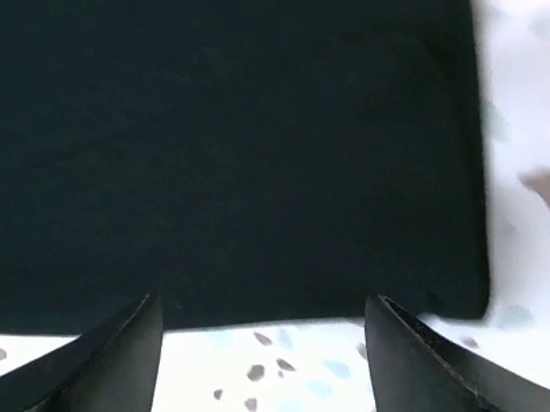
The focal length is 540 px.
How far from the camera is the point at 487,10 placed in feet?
0.612

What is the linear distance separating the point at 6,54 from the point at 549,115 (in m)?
0.248

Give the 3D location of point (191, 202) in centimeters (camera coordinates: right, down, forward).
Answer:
(-4.0, -0.1, 25.6)

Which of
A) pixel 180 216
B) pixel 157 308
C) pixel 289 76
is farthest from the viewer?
pixel 180 216

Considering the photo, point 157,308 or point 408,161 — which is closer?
point 157,308

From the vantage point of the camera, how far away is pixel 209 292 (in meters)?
0.268

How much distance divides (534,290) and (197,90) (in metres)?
0.163

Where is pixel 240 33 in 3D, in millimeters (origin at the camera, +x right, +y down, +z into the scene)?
(-14, -70, 221)

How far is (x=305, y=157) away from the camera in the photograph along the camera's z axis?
0.749ft

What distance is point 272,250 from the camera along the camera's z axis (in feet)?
0.815

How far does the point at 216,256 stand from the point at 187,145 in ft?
0.182

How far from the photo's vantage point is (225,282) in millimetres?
263

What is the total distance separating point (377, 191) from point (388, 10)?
0.226 feet

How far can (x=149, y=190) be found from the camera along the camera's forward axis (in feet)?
0.864

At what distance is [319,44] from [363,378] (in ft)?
0.510

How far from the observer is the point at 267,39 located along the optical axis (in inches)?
8.56

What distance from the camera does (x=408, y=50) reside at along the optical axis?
19.9 centimetres

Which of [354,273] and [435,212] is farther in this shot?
[354,273]

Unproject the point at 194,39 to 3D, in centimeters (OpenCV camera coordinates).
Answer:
(-3.4, -7.0, 22.9)

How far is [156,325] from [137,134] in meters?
0.139

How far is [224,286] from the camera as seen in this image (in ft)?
0.868

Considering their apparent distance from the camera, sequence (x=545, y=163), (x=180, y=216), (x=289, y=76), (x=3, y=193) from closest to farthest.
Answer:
(x=545, y=163) < (x=289, y=76) < (x=180, y=216) < (x=3, y=193)

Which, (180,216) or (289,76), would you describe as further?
(180,216)
